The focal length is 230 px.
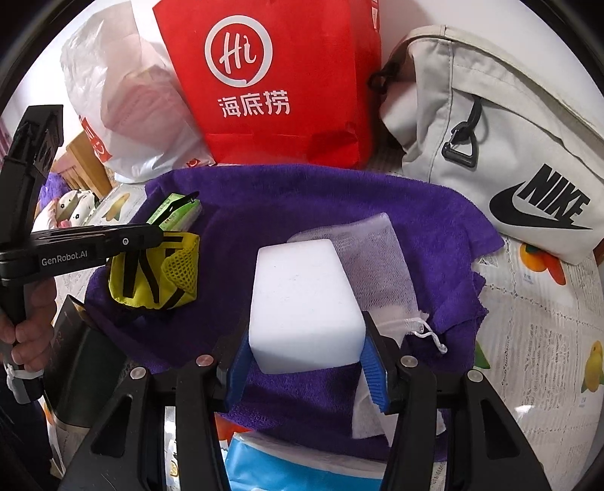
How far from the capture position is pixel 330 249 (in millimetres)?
140

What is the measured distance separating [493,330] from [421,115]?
19.9cm

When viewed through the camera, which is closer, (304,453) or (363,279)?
(304,453)

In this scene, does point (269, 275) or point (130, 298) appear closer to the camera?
point (269, 275)

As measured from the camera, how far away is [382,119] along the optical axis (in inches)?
7.66

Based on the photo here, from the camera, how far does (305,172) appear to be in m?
0.211

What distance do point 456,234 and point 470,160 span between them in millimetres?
68

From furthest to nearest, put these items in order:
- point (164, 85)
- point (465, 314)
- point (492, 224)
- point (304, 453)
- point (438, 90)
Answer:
point (164, 85) > point (492, 224) > point (438, 90) > point (465, 314) > point (304, 453)

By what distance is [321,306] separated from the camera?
0.333 feet

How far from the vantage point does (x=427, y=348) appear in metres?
0.124

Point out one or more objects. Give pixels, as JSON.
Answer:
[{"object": "white mesh bag", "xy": [378, 264]}]

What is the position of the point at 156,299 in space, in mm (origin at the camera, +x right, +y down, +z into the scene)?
(-131, 37, 169)

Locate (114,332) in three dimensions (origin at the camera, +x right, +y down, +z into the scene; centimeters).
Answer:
(-16.2, 6.4, 13.8)

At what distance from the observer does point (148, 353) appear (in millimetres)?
131

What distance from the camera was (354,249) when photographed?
0.171 metres

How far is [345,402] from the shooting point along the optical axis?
12.3cm

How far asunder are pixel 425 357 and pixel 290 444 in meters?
0.094

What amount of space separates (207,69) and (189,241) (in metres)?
0.195
